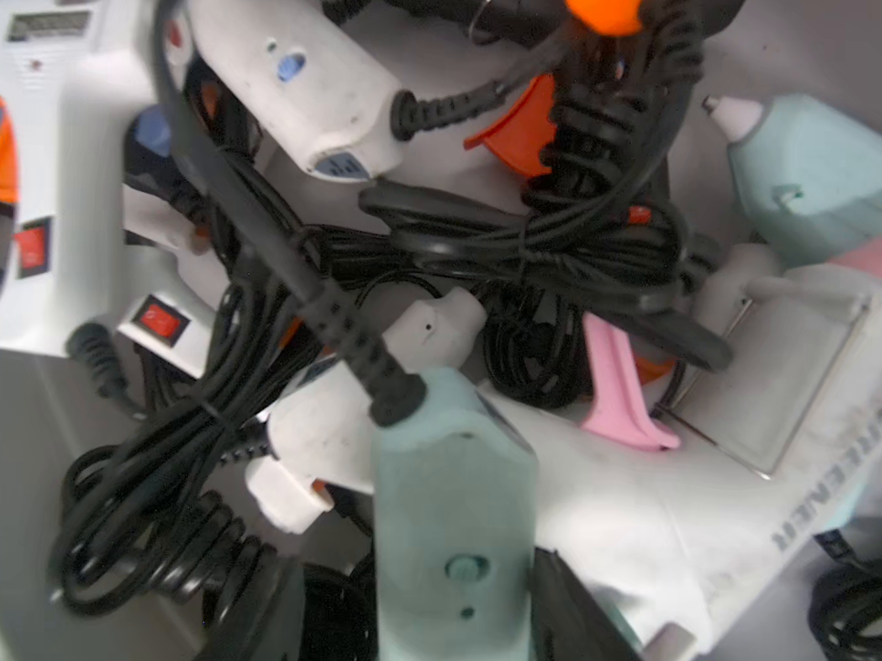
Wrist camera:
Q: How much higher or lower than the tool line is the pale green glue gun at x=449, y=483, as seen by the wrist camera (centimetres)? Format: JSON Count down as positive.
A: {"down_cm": -2.6}
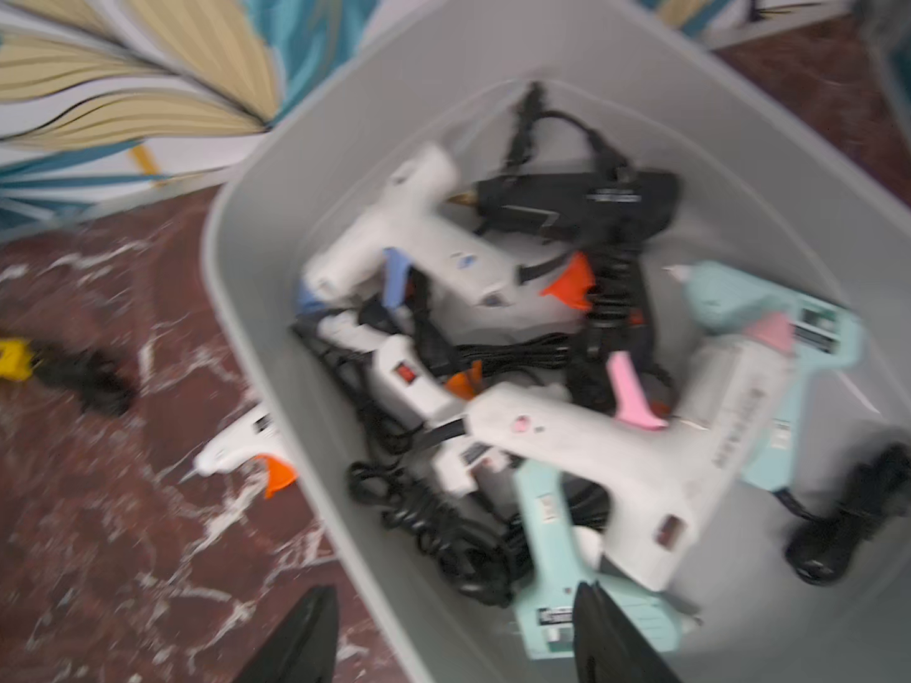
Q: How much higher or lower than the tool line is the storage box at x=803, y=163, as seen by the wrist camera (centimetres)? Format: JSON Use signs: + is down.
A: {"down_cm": -7.9}
